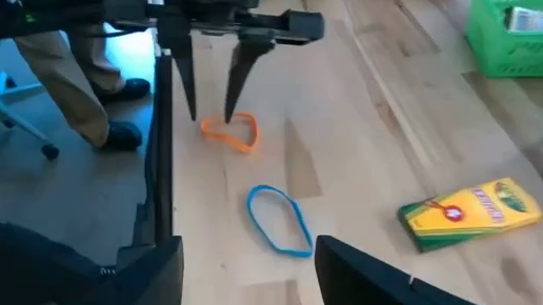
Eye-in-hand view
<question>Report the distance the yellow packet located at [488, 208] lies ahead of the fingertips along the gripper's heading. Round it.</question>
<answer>Roughly 14 cm.</answer>
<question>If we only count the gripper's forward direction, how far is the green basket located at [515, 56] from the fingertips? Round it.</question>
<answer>Roughly 27 cm.</answer>
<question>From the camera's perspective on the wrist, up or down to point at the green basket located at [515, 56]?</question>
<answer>Up.</answer>
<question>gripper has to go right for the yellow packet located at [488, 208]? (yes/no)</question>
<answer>Yes.</answer>
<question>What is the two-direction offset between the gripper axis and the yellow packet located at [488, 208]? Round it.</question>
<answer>Right by 19 cm, then down by 5 cm.</answer>
